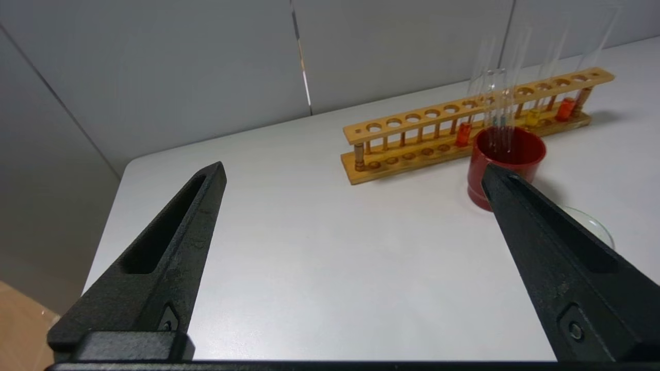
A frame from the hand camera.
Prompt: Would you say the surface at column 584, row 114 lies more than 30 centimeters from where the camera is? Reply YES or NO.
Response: YES

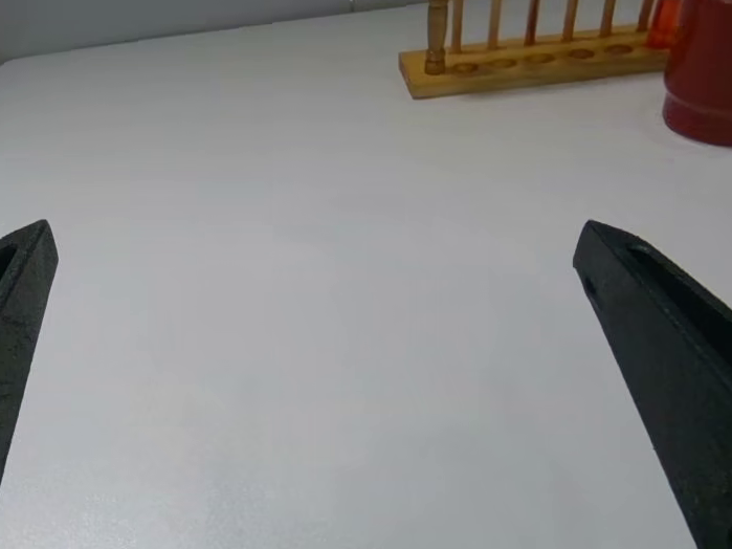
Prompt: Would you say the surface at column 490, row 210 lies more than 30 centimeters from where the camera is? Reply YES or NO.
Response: YES

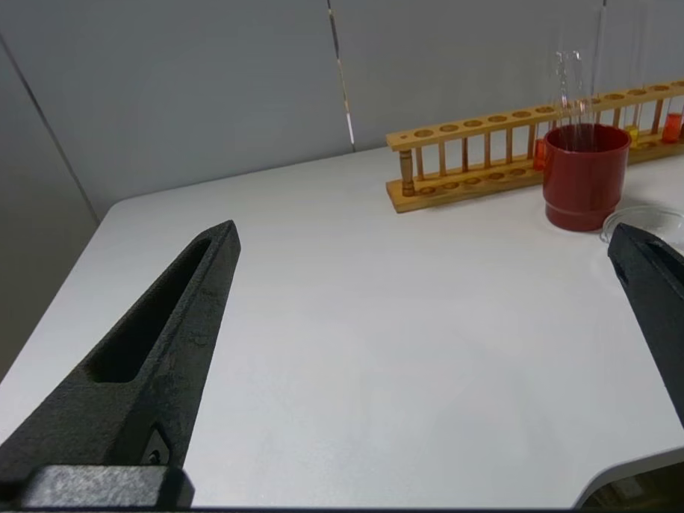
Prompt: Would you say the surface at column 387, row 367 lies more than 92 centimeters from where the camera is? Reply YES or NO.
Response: NO

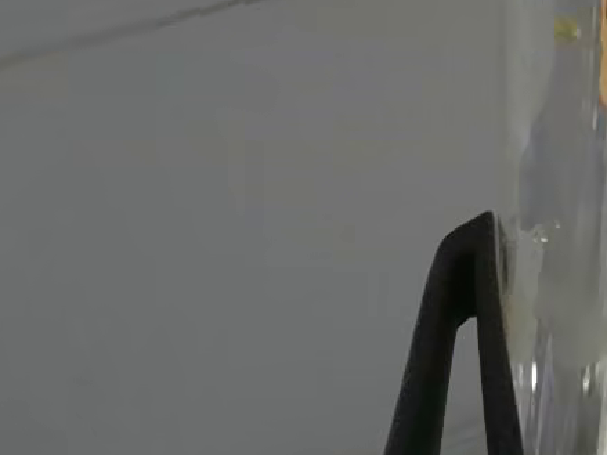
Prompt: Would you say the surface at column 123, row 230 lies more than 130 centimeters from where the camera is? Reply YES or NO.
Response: NO

